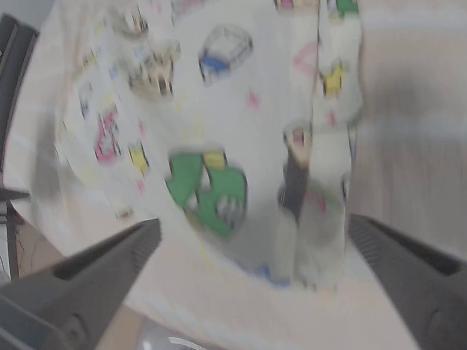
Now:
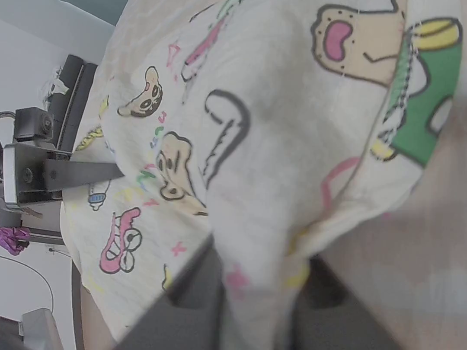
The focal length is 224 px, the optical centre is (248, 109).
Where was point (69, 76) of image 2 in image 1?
[1, 38]
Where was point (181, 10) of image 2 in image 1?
out of view
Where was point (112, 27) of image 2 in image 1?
out of view
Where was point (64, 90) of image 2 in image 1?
out of view
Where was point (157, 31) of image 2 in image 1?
out of view
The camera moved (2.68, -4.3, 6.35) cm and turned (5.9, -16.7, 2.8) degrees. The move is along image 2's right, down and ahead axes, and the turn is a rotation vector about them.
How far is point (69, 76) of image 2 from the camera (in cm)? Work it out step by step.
Match in image 1: (1, 38)
Lens distortion: too large to triangulate
Estimated depth ≈ 158.0 cm
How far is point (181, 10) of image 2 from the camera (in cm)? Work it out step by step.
Match in image 1: out of view, so can't triangulate
Estimated depth ≈ 26.8 cm
